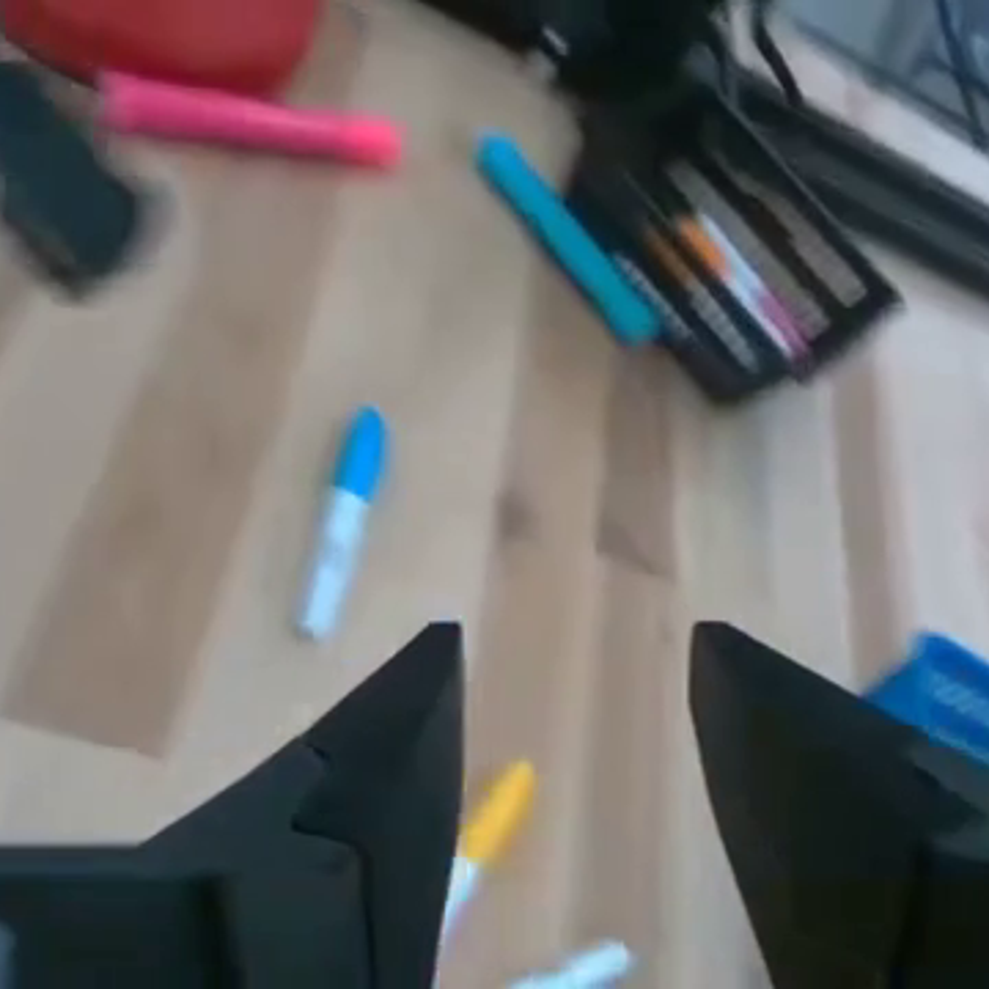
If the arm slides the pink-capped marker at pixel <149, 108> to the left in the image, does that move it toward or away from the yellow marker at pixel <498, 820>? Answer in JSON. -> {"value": "away from"}
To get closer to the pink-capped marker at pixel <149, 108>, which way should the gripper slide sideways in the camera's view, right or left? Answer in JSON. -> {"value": "left"}
